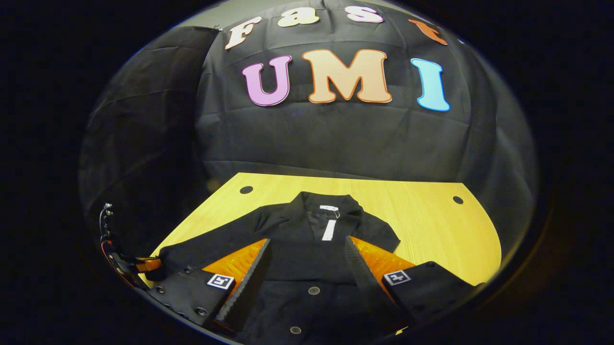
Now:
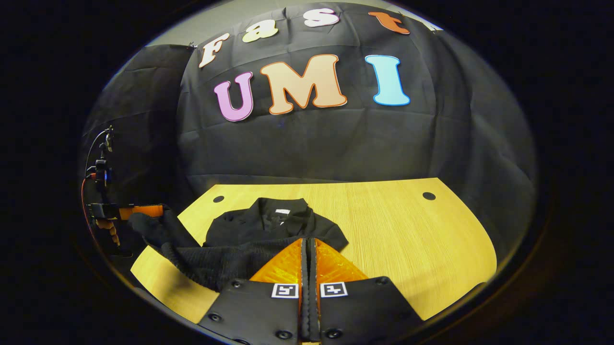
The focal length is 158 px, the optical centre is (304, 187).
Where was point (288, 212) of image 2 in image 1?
[335, 209]
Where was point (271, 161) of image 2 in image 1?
[304, 152]
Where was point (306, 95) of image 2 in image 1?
[351, 87]
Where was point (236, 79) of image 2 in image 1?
[270, 62]
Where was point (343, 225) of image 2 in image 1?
[392, 224]
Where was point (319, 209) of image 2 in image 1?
[365, 206]
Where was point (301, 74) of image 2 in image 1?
[348, 65]
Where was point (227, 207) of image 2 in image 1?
[259, 200]
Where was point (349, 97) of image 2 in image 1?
[394, 95]
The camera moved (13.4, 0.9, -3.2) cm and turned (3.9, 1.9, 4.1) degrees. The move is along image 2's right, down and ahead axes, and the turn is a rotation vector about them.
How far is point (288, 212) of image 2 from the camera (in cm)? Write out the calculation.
Same point in image 1: (335, 209)
Lens distortion: small
Corrected for the turn = (335, 209) rotated by (-3.9, -1.9, -4.1) degrees = (332, 218)
Shift in x = 332 - 288 = 44 px
Pixels from centre = 332 - 304 = 28 px
Depth = (focal length × move right - pixels from centre × move ahead) / shift = (158 × 13.4 - 28 × (-3.2)) / 44 = (2117.2 - (-89.6)) / 44 = 2206.8 / 44 = 50.2 cm
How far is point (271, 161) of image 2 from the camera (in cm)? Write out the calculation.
Same point in image 1: (304, 152)
Lens distortion: too large to triangulate
Depth ≈ 82.7 cm
